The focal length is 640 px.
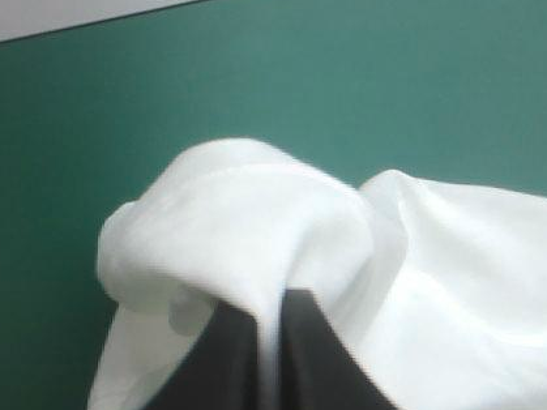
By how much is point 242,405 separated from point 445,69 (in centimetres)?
25.4

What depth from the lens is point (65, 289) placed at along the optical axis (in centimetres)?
25.6

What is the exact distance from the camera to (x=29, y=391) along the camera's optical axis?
9.50 inches

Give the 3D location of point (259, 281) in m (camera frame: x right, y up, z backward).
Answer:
(-0.002, -0.013, -0.111)

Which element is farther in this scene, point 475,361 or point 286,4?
point 286,4

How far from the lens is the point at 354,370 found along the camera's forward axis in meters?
0.089

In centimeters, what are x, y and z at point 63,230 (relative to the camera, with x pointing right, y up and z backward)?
(-8.7, -1.0, -26.8)

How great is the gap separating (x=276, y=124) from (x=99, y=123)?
0.080 m

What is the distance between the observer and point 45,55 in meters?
0.308

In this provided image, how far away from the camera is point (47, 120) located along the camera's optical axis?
29.2 centimetres

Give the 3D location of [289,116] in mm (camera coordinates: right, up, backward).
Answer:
(7, 40, -293)

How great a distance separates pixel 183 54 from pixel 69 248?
0.356 ft

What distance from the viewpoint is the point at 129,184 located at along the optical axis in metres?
0.277

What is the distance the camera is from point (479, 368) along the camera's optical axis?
23.3 centimetres

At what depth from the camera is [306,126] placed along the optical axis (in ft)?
0.955

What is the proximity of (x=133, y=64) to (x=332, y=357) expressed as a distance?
24.3cm

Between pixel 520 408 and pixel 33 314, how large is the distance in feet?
0.595

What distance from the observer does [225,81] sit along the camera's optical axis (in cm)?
30.1
